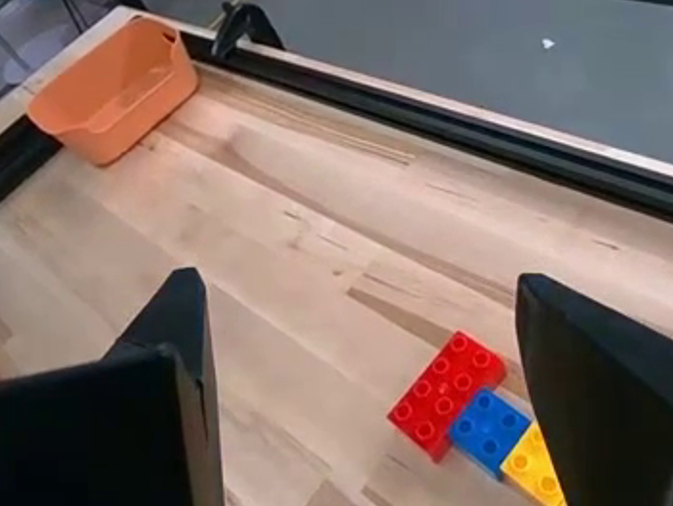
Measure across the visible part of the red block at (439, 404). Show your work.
Real span ~ 6.2 cm
Edge pixels: (412, 439), (486, 348)
Span in pixels = sqrt((486 - 412)**2 + (439 - 348)**2) = 117 px
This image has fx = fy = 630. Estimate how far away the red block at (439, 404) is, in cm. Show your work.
Depth = focal length * real span / span in pixels = 630 * 6.2 / 117 = 33.4 cm
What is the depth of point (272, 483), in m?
0.353
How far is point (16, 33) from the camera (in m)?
3.126
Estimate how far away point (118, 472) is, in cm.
5.2
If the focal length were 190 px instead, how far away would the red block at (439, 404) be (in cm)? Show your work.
Depth = focal length * real span / span in pixels = 190 * 6.2 / 117 = 10.1 cm
